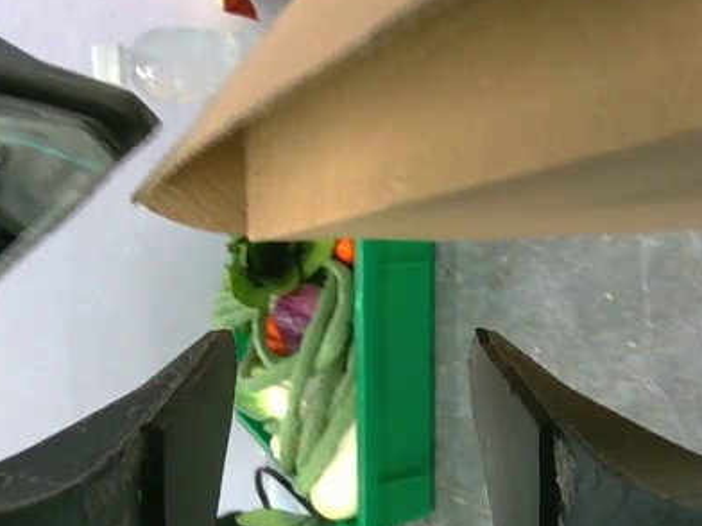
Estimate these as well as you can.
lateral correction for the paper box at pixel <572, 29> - right
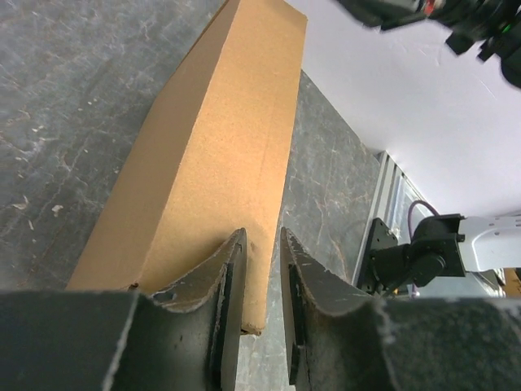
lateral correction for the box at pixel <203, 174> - left
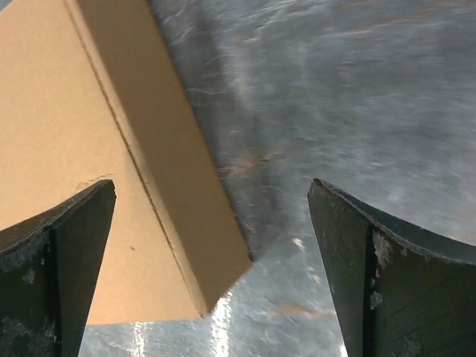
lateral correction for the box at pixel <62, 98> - left
